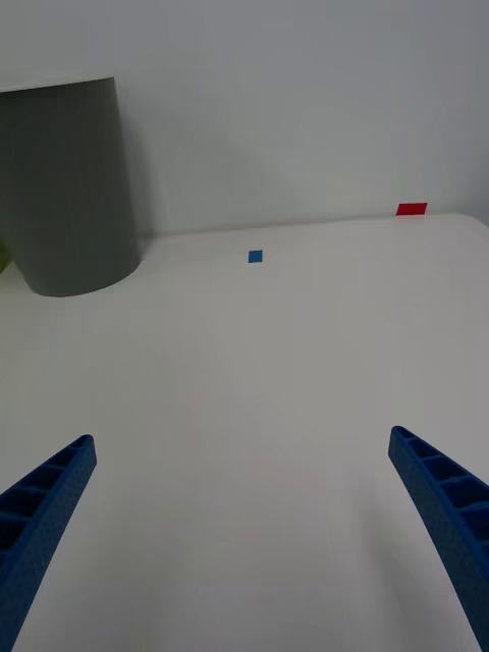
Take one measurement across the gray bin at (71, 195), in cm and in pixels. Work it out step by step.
True size: about 24.5 cm
Opposite edges: (48, 86), (76, 294)
Apparent size = sqrt((76 - 48)^2 + (294 - 86)^2) = 210 px
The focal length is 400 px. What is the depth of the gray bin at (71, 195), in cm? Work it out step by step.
Distance = focal length * true size / apparent size = 400 * 24.5 / 210 = 46.7 cm
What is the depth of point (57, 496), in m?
0.125
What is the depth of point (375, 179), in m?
0.587
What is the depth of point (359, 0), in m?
0.467
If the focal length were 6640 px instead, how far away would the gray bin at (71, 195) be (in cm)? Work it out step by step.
Distance = focal length * true size / apparent size = 6640 * 24.5 / 210 = 774.7 cm
